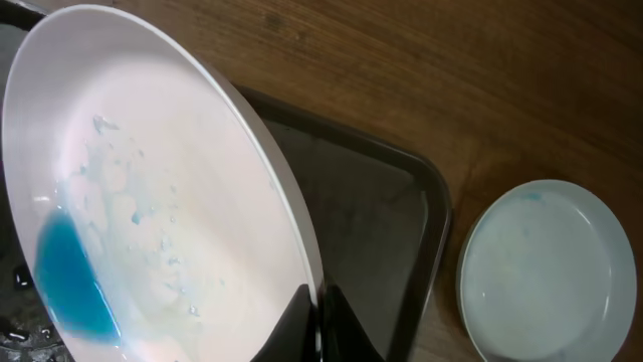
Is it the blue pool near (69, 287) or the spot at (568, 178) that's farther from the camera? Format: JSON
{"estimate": "spot at (568, 178)"}
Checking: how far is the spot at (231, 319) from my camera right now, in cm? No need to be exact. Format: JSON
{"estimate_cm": 13}
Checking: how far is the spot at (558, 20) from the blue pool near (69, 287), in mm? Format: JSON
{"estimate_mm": 458}
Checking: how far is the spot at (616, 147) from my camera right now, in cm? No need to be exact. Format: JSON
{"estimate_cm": 33}
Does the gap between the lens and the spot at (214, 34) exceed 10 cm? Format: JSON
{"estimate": true}
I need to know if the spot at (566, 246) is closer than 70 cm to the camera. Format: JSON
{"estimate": true}
